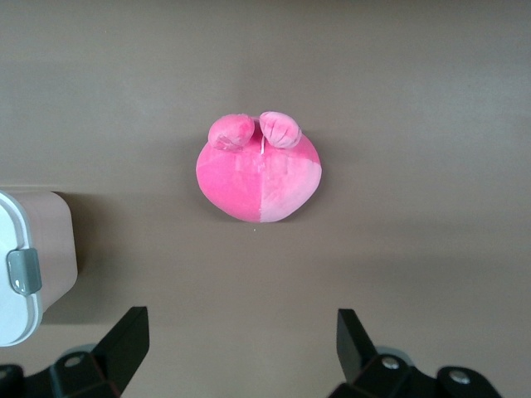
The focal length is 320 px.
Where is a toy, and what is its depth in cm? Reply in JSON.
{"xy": [259, 166], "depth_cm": 42.8}
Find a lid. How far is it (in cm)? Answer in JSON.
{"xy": [21, 310], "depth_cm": 46.0}
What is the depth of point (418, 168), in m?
0.547
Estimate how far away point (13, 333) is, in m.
0.467
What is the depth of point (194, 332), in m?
0.614
